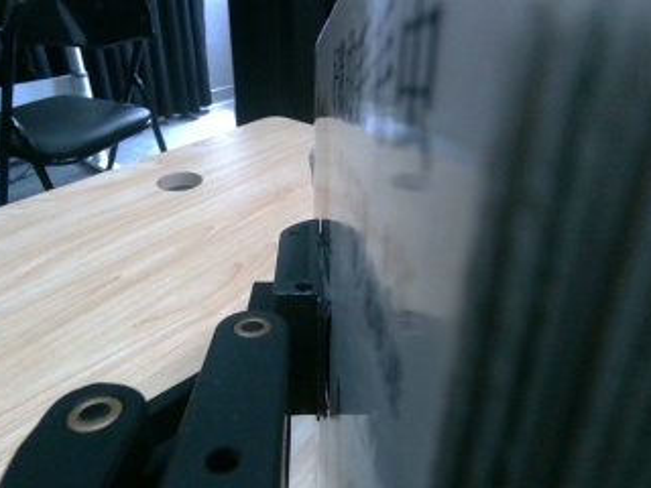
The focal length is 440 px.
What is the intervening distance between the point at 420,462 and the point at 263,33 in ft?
5.01

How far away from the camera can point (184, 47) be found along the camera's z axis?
2295mm

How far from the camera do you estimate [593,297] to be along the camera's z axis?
4.3 centimetres

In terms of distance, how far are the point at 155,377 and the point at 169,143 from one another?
2.04 meters

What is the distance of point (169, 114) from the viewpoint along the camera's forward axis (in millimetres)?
2362

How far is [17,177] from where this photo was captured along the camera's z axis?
5.336ft

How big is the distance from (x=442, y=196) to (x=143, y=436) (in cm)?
5.3

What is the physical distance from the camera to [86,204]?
17.18 inches

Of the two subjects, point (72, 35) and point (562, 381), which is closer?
point (562, 381)

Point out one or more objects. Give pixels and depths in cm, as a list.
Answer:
- box [507, 245]: 4.2 cm

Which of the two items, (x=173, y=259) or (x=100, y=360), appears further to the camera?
(x=173, y=259)

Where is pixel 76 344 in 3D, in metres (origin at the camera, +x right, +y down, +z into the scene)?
(-0.163, 0.066, 0.282)

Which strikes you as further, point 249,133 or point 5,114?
point 5,114

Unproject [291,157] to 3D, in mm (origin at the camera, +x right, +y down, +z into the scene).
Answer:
(-43, -109, 555)

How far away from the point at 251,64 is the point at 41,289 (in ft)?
4.26

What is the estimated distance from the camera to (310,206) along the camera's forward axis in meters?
0.45

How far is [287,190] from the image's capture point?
0.48 metres

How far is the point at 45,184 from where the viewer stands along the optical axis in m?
1.00
